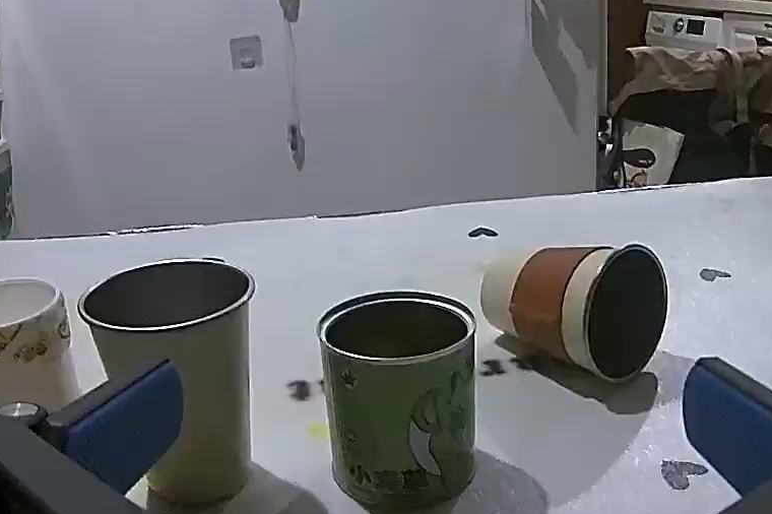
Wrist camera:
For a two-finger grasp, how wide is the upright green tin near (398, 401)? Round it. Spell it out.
Seven centimetres.
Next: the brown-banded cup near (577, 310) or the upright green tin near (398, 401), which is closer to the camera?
The upright green tin.
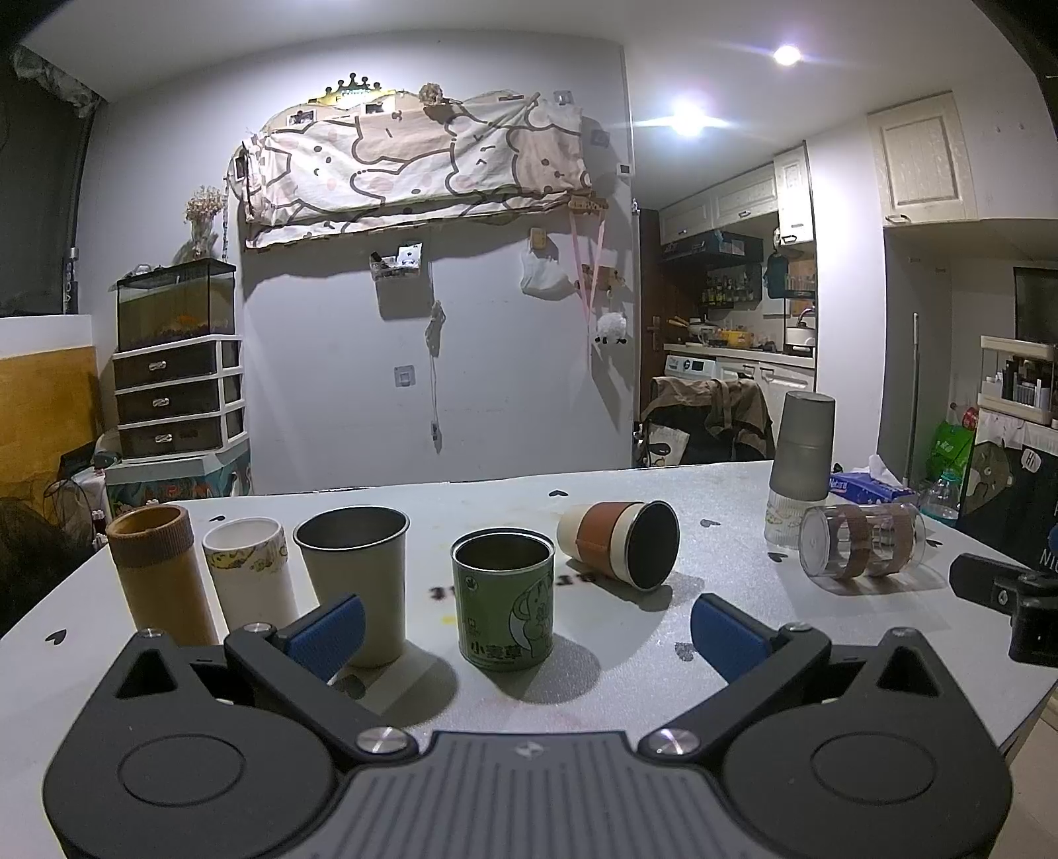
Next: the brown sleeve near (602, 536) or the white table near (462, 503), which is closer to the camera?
The brown sleeve.
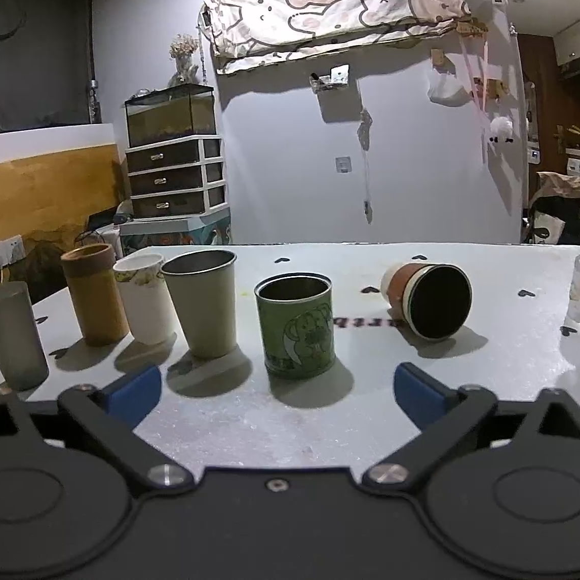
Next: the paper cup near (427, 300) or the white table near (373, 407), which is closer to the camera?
The white table.
